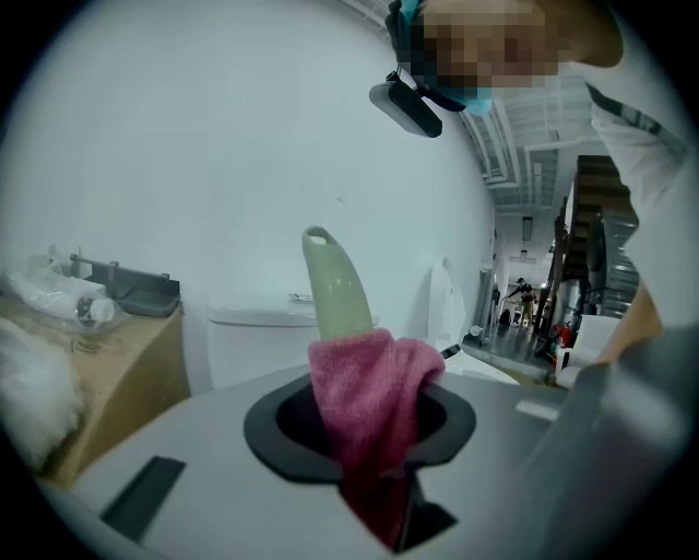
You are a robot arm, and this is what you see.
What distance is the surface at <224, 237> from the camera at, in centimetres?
35.3 centimetres
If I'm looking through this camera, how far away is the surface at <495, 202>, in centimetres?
245.6 centimetres
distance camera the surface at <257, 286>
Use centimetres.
41.6 centimetres
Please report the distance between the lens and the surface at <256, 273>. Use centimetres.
41.2 centimetres
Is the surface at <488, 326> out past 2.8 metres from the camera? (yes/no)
no
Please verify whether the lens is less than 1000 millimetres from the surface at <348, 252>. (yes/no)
yes
